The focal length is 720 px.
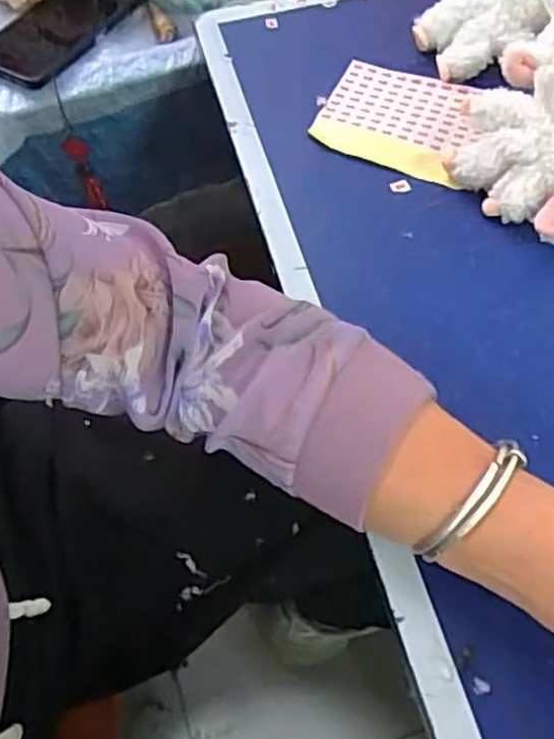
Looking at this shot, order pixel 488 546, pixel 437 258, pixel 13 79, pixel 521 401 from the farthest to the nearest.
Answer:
pixel 13 79 → pixel 437 258 → pixel 521 401 → pixel 488 546

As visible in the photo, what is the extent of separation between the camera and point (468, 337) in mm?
435

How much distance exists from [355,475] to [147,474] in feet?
0.610

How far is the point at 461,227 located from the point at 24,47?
505 mm

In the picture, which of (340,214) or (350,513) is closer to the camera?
(350,513)

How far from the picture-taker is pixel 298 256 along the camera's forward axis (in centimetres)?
46.4

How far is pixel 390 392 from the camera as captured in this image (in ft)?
1.149

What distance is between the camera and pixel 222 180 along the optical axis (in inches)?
27.62

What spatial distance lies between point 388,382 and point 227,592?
0.773 feet

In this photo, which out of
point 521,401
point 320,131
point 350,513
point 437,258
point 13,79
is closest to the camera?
point 350,513

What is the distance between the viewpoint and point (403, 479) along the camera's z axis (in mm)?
325

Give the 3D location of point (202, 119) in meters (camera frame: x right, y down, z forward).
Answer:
(-0.066, -0.223, 0.627)

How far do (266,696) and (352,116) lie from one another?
63.6cm

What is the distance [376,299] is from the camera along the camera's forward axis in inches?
17.94

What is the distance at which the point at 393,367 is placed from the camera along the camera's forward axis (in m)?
0.366

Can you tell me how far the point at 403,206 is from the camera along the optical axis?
1.583 ft

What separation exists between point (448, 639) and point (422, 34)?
43.0 cm

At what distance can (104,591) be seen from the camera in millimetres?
502

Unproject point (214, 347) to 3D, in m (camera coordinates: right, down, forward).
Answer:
(-0.032, -0.012, 0.371)

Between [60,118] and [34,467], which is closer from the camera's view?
[34,467]

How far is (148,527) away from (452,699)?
0.224 m

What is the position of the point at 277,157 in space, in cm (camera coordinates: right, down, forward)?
(0.1, -15.4, 51.0)
